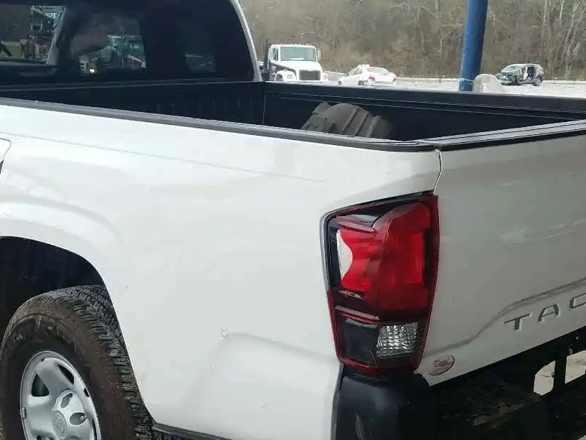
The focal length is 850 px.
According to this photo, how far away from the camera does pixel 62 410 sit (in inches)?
110

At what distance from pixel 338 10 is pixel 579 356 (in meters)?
59.5

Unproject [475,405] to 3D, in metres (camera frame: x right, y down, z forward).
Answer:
(0.46, 0.48, 2.17)

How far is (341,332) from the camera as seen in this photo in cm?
196

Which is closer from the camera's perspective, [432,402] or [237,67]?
[432,402]

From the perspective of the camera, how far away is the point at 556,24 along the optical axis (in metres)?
62.3

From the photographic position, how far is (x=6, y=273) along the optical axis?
10.2ft

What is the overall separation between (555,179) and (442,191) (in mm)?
459

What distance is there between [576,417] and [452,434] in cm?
68

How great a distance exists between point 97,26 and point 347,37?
56.8m

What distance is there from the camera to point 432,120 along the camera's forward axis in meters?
3.90

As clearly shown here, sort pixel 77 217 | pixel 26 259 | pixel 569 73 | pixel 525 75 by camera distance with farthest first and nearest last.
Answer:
pixel 569 73
pixel 525 75
pixel 26 259
pixel 77 217

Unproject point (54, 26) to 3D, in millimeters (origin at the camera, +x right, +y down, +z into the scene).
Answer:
(-1084, -875, 3853)

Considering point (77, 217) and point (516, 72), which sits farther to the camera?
point (516, 72)

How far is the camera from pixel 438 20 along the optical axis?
6026 centimetres

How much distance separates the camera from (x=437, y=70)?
54188mm

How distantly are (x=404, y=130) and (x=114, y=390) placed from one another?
204cm

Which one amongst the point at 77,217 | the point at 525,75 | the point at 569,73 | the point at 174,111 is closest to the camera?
the point at 77,217

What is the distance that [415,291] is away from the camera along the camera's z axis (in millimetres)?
1942

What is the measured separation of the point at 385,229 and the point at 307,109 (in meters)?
2.69

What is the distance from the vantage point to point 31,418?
2.90 m

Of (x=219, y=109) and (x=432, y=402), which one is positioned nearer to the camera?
(x=432, y=402)

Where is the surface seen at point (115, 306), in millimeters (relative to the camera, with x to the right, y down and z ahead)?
(-520, 254, 2445)
